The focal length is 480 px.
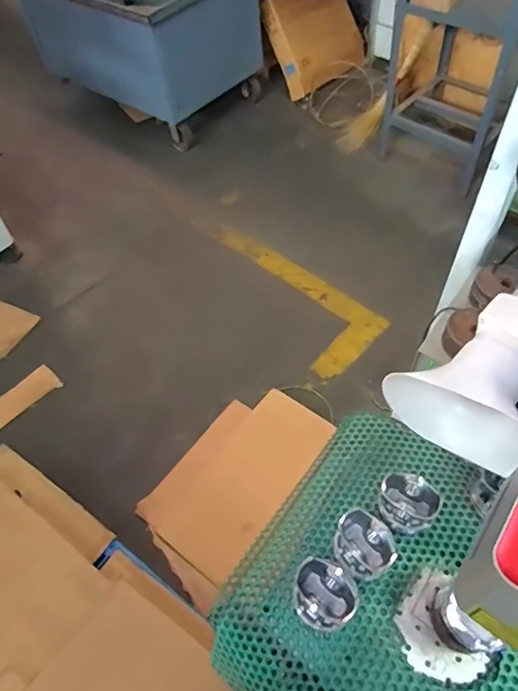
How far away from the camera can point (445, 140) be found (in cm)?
218.2

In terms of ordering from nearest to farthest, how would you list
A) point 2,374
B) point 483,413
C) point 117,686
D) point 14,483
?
point 483,413 → point 117,686 → point 14,483 → point 2,374

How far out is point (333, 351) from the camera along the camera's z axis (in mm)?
1799

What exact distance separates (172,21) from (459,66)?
1.439 metres

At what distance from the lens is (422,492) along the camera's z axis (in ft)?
2.089

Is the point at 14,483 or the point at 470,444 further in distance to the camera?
the point at 14,483

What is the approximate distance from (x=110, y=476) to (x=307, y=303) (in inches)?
38.26

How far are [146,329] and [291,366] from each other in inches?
23.56

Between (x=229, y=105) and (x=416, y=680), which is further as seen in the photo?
(x=229, y=105)

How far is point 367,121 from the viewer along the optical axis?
2470mm

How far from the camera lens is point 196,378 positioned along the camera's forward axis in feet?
6.330

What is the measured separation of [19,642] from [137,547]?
1.789 feet

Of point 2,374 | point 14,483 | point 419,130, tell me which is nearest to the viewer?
point 14,483

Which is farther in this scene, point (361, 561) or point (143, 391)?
point (143, 391)

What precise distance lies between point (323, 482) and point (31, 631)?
2.722ft

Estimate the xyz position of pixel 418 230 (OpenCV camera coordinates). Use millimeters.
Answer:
(761, -549, 2250)

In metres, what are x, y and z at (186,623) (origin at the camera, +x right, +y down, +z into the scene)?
(-0.170, 0.659, 1.191)

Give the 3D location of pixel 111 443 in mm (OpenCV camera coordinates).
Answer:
(-523, 345, 1754)

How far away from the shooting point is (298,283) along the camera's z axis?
1.979 metres

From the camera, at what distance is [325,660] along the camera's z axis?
567 millimetres

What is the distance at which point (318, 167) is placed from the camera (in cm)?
242.8

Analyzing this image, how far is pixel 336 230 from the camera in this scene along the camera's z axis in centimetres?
238.3

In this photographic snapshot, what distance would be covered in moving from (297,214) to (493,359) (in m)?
2.029
